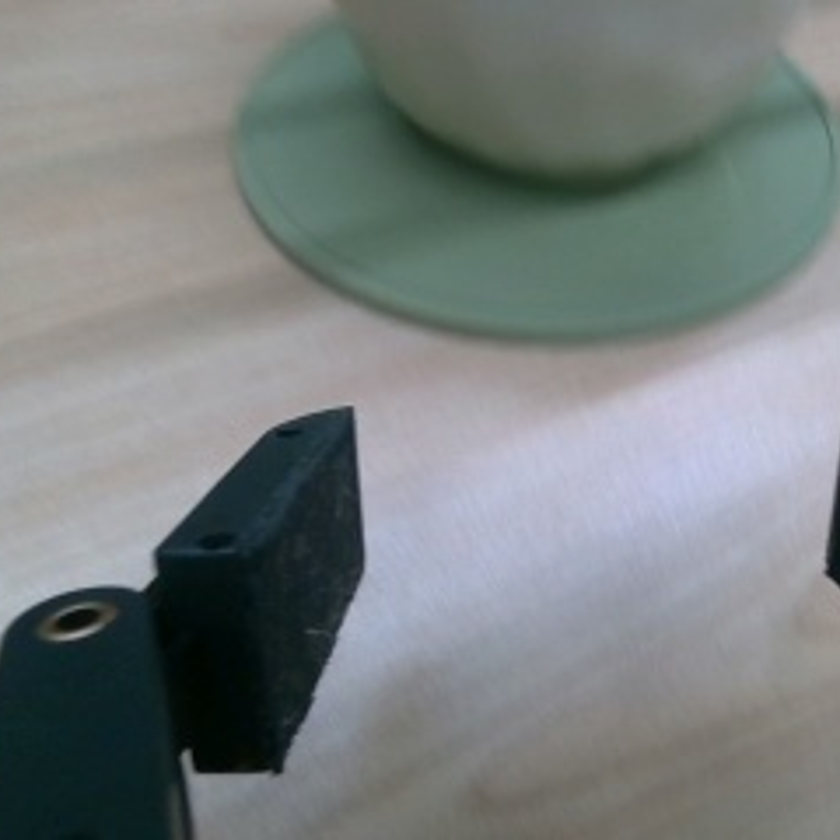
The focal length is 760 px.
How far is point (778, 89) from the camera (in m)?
0.215
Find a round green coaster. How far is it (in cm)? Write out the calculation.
Position in the image: (477, 250)
Edges: (237, 163), (833, 214)
Size in the image = √((833 - 237)² + (214 - 163)²) = 598 px
Real size ≈ 14.7 cm
Depth = focal length · real size / size in the image = 760 · 14.7 / 598 = 18.7 cm
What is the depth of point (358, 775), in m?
0.111
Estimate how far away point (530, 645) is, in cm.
12.4
